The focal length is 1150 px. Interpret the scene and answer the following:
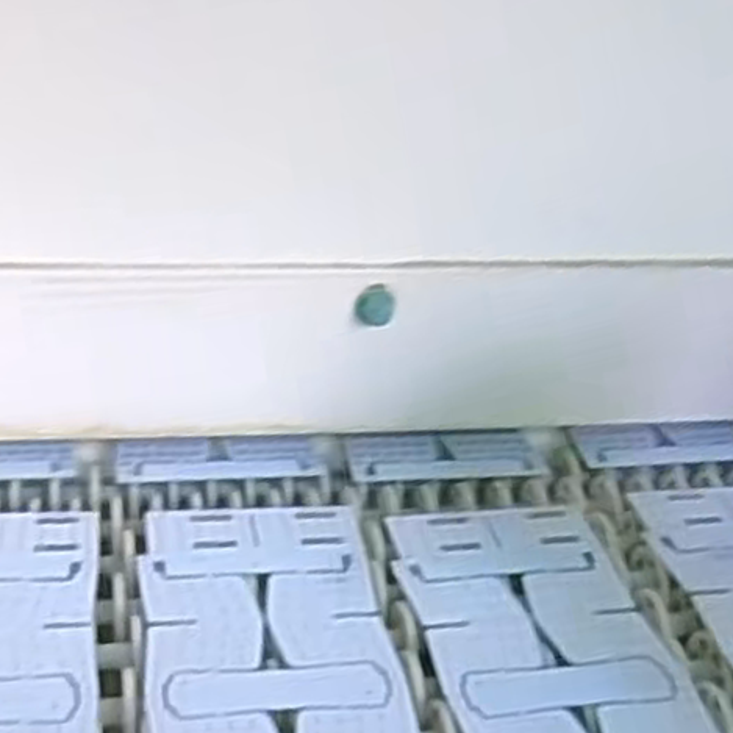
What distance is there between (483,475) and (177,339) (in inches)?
8.69

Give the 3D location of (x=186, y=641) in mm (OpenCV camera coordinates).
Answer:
(-93, 141, 586)

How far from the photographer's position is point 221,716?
0.55 meters

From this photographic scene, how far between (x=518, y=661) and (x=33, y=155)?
410 millimetres

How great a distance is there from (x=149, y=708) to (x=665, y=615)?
0.29 m

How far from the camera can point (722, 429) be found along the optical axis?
832 millimetres

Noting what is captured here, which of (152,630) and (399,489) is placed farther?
(399,489)

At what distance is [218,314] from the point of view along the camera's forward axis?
0.76 meters

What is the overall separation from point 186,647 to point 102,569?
8.1 centimetres

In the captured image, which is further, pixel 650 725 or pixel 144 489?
pixel 144 489

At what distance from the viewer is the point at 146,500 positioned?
70.3cm

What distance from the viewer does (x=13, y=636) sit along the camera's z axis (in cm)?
57.3

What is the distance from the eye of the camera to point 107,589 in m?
0.62

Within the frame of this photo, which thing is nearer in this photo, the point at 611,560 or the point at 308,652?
the point at 308,652

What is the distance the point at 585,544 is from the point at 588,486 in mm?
75

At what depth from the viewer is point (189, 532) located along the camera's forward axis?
661 mm

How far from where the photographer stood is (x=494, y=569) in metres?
0.67

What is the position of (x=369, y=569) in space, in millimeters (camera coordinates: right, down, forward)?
(1, 115, 655)

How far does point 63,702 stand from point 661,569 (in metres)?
0.35

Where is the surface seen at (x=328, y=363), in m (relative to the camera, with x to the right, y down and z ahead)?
(-0.026, -0.002, 0.786)

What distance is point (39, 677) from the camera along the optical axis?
0.55m
